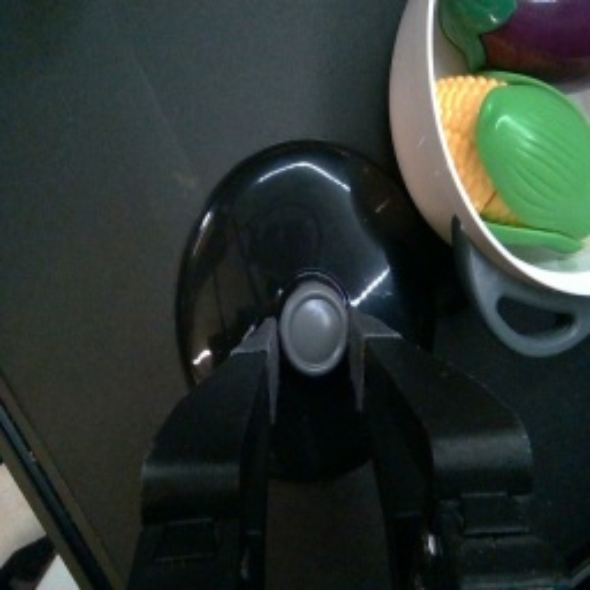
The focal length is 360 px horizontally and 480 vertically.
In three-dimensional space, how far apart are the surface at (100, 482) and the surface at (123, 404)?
1.2 inches
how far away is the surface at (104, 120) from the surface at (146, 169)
1.0 inches
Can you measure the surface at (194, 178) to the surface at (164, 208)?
0.7 inches
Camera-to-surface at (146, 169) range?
6.6 inches
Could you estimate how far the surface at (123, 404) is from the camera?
6.7 inches
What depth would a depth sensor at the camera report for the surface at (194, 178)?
6.7 inches
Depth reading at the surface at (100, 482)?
6.8 inches
